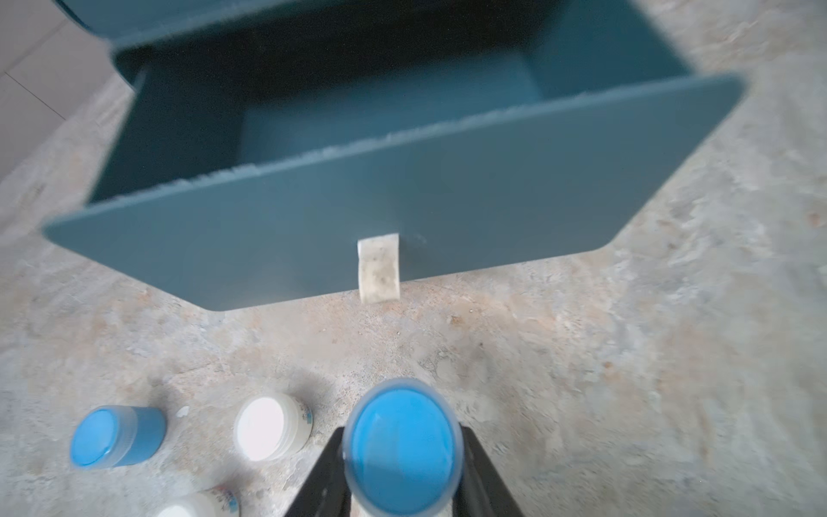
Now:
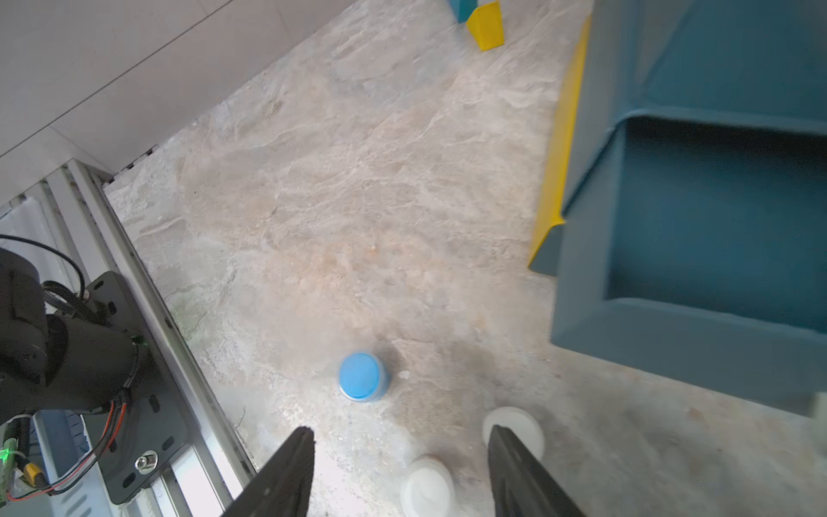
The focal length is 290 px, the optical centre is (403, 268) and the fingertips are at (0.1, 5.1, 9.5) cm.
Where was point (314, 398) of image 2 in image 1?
[83, 487]
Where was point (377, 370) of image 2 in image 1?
[115, 421]
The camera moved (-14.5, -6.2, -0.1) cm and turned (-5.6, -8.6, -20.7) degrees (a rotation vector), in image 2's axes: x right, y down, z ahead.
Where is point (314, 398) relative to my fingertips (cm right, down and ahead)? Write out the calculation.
In image 1: (83, 487)
Lens distortion: small
With the camera's turn undone = (83, 487) rotated by (5.6, 8.6, 20.7) degrees = (137, 325)
Parallax in x = 137 - 314 = -177 px
Pixels from centre = 137 - 403 = -266 px
Depth = (focal length * move right - pixels from centre * move ahead) / parallax = (290 * (-14.5) - (-266) * (-0.1)) / (-177) = (-4205 - 26.6) / (-177) = -4231.6 / (-177) = 23.9 cm
Right of the camera ~ -7.3 cm
Down from the camera ~ 9.9 cm
Offset = (right, down, depth) - fingertips = (-7.3, 9.9, 23.9) - (0.1, 5.1, 9.5) = (-7.4, 4.8, 14.4) cm
Between the fingers? no
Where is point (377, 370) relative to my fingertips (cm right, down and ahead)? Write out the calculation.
In image 1: (115, 421)
Lens distortion: small
With the camera's turn undone = (115, 421) rotated by (5.6, 8.6, 20.7) degrees = (172, 284)
Parallax in x = 172 - 377 = -205 px
Pixels from centre = 172 - 403 = -231 px
Depth = (focal length * move right - pixels from centre * move ahead) / parallax = (290 * (-14.5) - (-231) * (-0.1)) / (-205) = (-4205 - 23.1) / (-205) = -4228.1 / (-205) = 20.6 cm
Right of the camera ~ -1.9 cm
Down from the camera ~ 6.7 cm
Offset = (right, down, depth) - fingertips = (-1.9, 6.7, 20.6) - (0.1, 5.1, 9.5) = (-2.0, 1.6, 11.1) cm
Between the fingers? no
